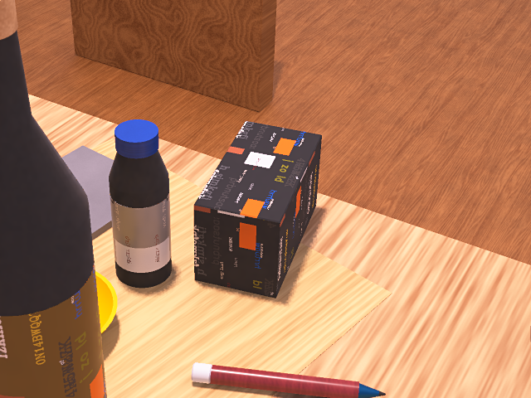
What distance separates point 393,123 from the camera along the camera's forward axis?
82.90 inches

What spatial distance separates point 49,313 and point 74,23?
6.228ft

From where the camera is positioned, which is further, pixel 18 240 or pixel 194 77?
pixel 194 77

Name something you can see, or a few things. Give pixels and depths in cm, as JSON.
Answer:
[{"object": "marker", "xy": [281, 381], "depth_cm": 61.0}, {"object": "bottle", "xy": [140, 206], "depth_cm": 65.2}]

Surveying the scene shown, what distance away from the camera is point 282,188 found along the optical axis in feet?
2.239

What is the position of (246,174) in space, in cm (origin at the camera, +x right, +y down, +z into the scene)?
(-1.5, -1.8, 69.5)

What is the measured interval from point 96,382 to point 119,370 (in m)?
0.113

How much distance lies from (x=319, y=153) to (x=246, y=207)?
11.2 centimetres

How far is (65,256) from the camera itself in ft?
1.473

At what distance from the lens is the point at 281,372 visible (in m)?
0.617

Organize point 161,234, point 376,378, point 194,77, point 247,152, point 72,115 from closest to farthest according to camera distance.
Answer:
point 376,378 < point 161,234 < point 247,152 < point 72,115 < point 194,77

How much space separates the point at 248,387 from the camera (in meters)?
0.615

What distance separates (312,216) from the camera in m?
0.776

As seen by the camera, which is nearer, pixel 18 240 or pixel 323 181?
pixel 18 240

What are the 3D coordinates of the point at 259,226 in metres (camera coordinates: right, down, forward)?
(-0.004, 0.020, 0.657)

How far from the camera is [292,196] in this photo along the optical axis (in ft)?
2.216

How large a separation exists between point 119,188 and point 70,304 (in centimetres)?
19.1

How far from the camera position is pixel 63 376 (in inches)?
19.19
